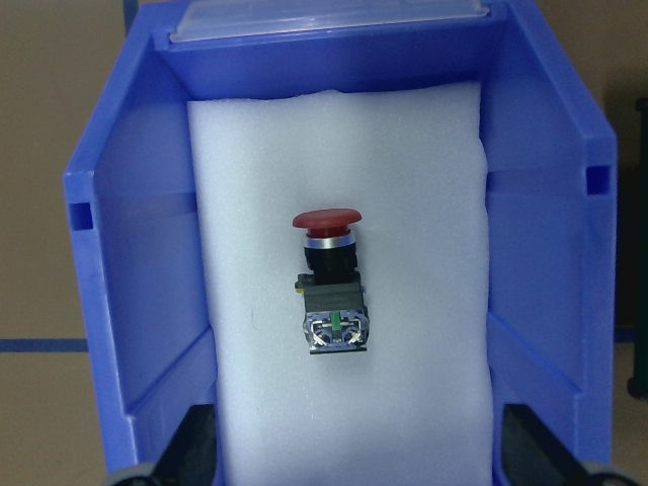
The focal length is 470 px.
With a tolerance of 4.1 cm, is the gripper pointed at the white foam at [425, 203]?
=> Nope
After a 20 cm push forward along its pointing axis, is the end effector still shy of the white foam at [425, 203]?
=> Nope
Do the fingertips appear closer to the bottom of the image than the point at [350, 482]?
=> Nope
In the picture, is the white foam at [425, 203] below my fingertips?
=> Nope
